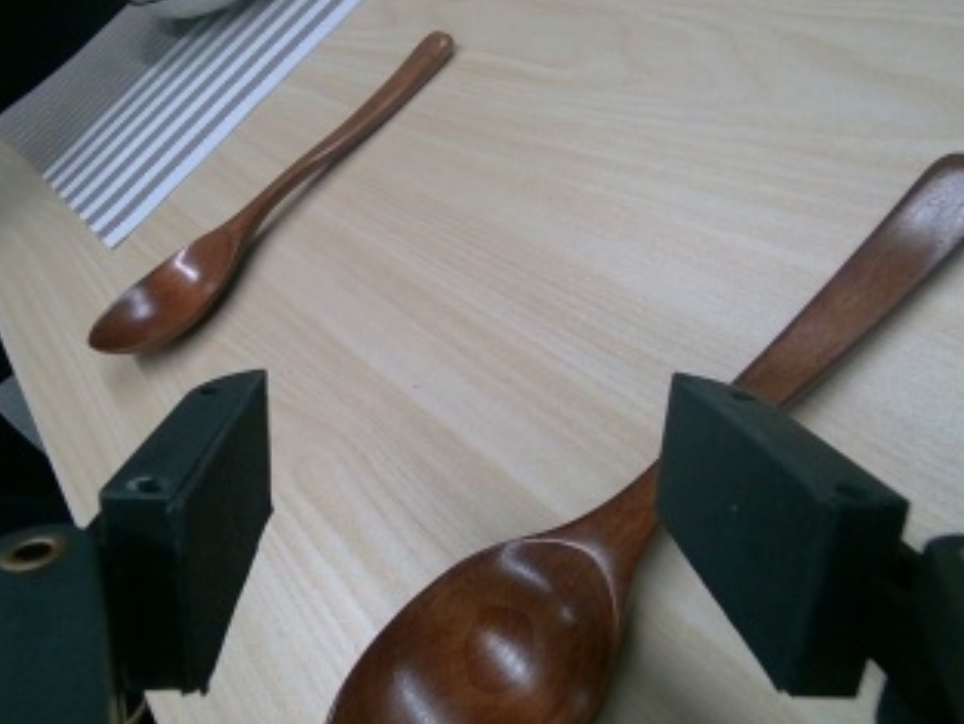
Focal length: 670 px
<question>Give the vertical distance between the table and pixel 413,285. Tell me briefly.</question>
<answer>It's 0 mm up.</answer>
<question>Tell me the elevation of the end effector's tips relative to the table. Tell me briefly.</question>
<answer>The drop is 52 mm.</answer>
